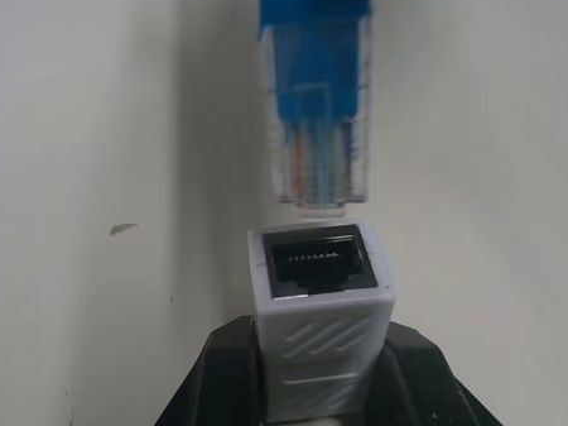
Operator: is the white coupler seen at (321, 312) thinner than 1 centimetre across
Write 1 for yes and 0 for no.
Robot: 0
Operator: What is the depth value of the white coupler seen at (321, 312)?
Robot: Maybe 7.4 centimetres.
